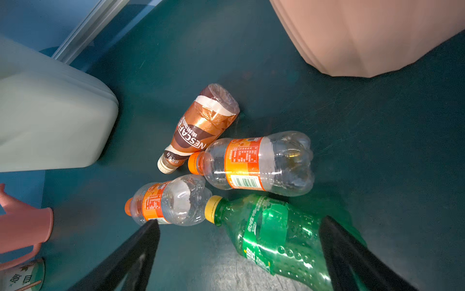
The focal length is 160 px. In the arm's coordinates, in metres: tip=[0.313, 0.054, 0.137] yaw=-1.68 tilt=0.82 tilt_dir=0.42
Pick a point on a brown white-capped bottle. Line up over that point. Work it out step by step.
Brown white-capped bottle: at (212, 112)
Spot straight below the gripper: (270, 204)
Gap right in the picture ≈ -0.063 m
Gap up in the picture ≈ 0.099 m
Picture right, in the arm's axes = (cos(yaw), sin(yaw)) = (cos(-1.68), sin(-1.68)) = (-0.109, -0.994)
Picture up, in the arm's axes = (-sin(yaw), cos(yaw)) = (0.994, -0.109)
Move = gap right × picture right + gap up × picture up = -0.063 × (-0.109, -0.994) + 0.099 × (0.994, -0.109) = (0.105, 0.052) m
New position = tip + move = (0.313, 0.054) + (0.105, 0.052) = (0.418, 0.106) m
Distance to move = √(0.105² + 0.052²) = 0.117 m
Lined up before moving (within 0.02 m)? 0.117 ≥ 0.02, so no
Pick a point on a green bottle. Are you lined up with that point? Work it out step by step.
Green bottle: at (272, 231)
Spot straight below the gripper: (270, 204)
Gap right in the picture ≈ 0.005 m
Gap up in the picture ≈ -0.020 m
Picture right, in the arm's axes = (cos(yaw), sin(yaw)) = (cos(-1.68), sin(-1.68)) = (-0.109, -0.994)
Picture up, in the arm's axes = (-sin(yaw), cos(yaw)) = (0.994, -0.109)
Move = gap right × picture right + gap up × picture up = 0.005 × (-0.109, -0.994) + (-0.020) × (0.994, -0.109) = (-0.020, -0.003) m
New position = tip + move = (0.313, 0.054) + (-0.020, -0.003) = (0.293, 0.051) m
Distance to move = √((-0.020)² + (-0.003)²) = 0.02022 m
Lined up (within 0.02 m)? 0.02022 ≥ 0.02, so no
